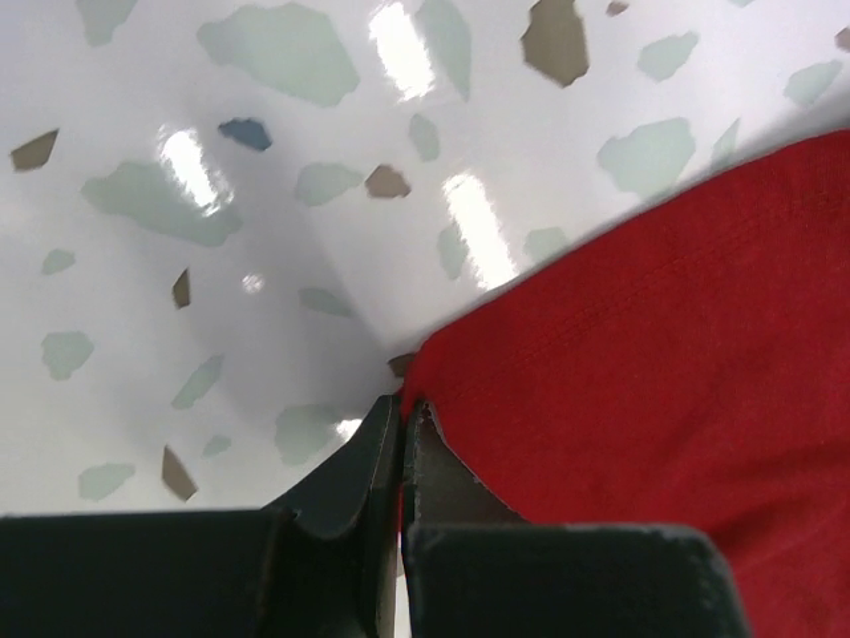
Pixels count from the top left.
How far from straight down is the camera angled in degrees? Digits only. 21
